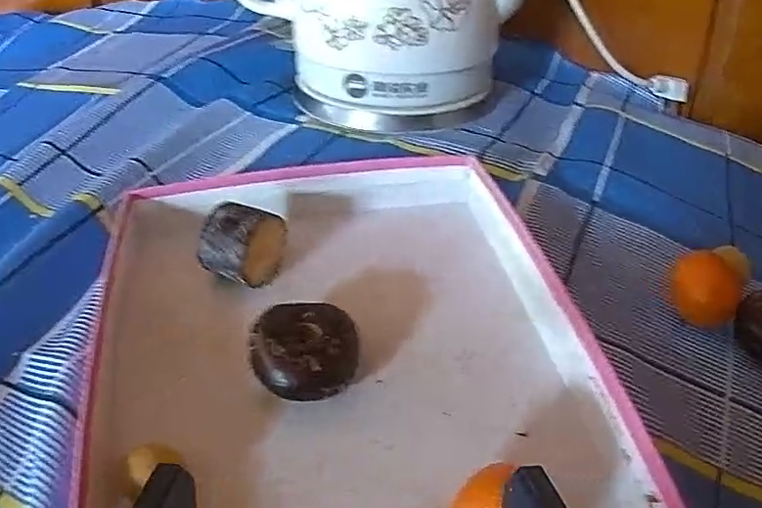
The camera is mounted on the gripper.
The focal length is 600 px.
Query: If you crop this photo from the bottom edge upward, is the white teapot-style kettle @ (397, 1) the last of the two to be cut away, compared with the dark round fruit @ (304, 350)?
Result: Yes.
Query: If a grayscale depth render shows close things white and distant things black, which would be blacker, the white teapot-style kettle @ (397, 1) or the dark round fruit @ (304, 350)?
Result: The white teapot-style kettle.
